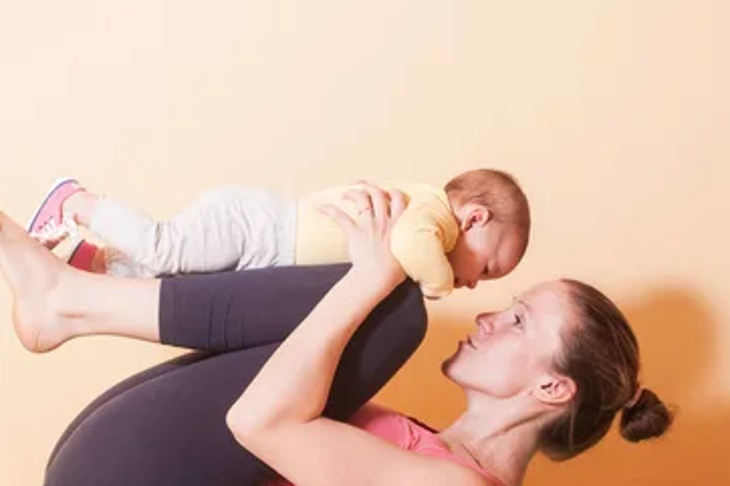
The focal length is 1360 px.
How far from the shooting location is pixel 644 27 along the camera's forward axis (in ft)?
11.9

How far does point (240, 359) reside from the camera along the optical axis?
96.6 inches

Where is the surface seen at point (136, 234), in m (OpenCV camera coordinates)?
(-0.43, -0.02, 2.56)

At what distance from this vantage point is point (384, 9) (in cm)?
357

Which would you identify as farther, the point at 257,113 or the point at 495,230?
the point at 257,113

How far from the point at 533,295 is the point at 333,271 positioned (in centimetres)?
45

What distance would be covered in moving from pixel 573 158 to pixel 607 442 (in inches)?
30.7

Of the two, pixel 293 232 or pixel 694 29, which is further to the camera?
pixel 694 29

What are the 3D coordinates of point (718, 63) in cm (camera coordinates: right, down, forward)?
(93, -47, 365)

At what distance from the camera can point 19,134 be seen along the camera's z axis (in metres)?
3.53

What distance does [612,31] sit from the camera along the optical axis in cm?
362

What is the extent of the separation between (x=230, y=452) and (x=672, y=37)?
1840mm

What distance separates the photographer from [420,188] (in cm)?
264

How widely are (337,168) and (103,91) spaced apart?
641 mm

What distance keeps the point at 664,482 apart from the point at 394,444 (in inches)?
58.2

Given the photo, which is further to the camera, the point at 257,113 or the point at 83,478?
the point at 257,113

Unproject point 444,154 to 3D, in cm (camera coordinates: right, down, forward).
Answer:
(21, -23, 359)

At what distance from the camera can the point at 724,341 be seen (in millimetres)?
3698

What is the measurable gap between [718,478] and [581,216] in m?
0.82

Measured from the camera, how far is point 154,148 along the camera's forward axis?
3.55 m

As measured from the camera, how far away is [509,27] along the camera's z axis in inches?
142
